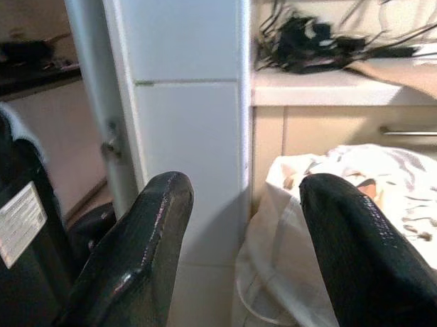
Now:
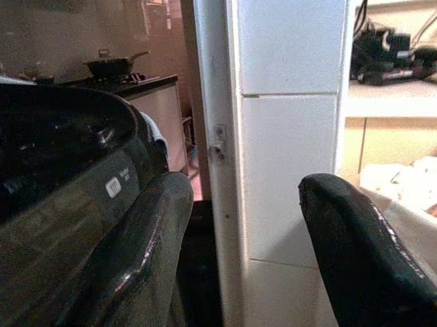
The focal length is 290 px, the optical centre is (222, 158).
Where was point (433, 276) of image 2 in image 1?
on the gripper
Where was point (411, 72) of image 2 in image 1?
[330, 61]
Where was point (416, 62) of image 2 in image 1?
[336, 51]
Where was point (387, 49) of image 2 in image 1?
[309, 37]
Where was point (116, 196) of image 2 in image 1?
out of view
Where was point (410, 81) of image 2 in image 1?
[330, 69]
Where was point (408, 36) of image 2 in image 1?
[330, 25]
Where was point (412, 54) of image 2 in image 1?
[333, 44]
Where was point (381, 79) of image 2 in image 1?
[302, 67]
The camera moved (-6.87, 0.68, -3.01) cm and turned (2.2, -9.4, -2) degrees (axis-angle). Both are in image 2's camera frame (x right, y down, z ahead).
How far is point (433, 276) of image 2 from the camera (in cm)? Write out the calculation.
Match in image 1: it moves with the camera, so can't triangulate
Depth by eye ≈ 5.6 cm
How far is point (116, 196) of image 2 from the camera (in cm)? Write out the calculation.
Match in image 1: out of view, so can't triangulate
Depth by eye ≈ 24.2 cm
